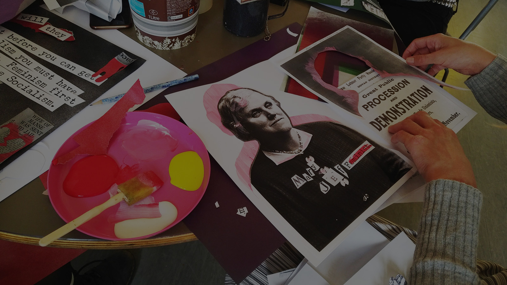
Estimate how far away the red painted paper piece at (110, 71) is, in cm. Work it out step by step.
Opposite edges: (95, 81), (121, 63)
Actual span parallel to the image plane ≈ 6.0 cm
Span in pixels = √((121 − 95)² + (81 − 63)²) = 32 px
Focal length ≈ 310 px
Depth = focal length × actual span ÷ span in pixels = 310 × 6.0 ÷ 32 = 58.1 cm
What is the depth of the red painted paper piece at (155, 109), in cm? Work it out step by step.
Opposite edges: (39, 178), (173, 107)
Actual span parallel to the image plane ≈ 22.0 cm
Span in pixels = √((173 − 39)² + (178 − 107)²) = 152 px
Depth = focal length × actual span ÷ span in pixels = 310 × 22.0 ÷ 152 = 44.9 cm
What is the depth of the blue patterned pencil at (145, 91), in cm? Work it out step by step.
Opposite edges: (90, 105), (198, 76)
Actual span parallel to the image plane ≈ 20.3 cm
Span in pixels = √((198 − 90)² + (105 − 76)²) = 112 px
Depth = focal length × actual span ÷ span in pixels = 310 × 20.3 ÷ 112 = 56.2 cm
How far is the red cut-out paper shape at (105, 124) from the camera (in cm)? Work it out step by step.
Opposite edges: (54, 164), (141, 85)
Actual span parallel to the image plane ≈ 17.7 cm
Span in pixels = √((141 − 54)² + (164 − 85)²) = 118 px
Depth = focal length × actual span ÷ span in pixels = 310 × 17.7 ÷ 118 = 46.5 cm
